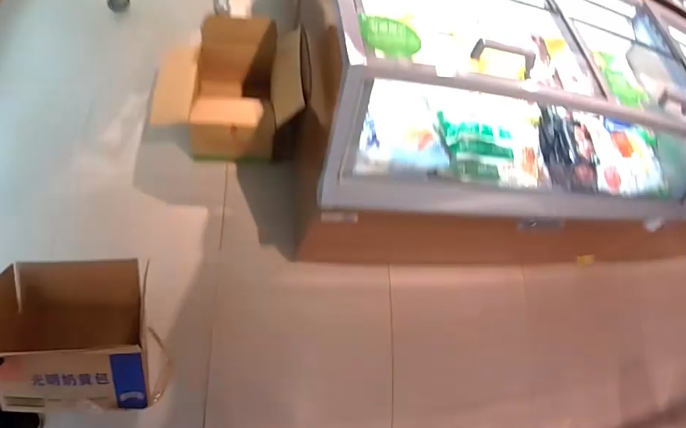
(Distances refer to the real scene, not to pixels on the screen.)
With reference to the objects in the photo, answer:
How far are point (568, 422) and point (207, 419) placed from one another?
1.587 metres

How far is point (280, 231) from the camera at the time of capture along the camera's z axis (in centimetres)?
148.5

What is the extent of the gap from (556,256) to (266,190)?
1.179 m

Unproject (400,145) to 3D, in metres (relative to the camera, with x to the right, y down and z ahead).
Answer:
(0.143, -0.163, 1.071)

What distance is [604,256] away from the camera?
175.1 centimetres

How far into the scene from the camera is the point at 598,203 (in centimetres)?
138.0

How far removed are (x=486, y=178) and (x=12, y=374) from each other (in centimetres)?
130.2

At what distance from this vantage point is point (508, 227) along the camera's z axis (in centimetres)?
141.2

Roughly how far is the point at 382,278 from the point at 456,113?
2.095ft

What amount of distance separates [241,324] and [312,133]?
655 millimetres

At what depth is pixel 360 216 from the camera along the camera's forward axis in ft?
3.952

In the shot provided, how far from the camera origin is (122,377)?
893 millimetres

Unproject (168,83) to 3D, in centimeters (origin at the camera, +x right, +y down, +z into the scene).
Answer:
(-60.2, -46.0, 143.2)

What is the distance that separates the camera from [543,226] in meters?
1.450

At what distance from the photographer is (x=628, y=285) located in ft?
6.333

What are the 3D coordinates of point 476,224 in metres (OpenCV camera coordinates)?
(0.423, 0.037, 1.359)

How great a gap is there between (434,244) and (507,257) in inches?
15.64

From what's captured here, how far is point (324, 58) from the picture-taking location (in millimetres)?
1485
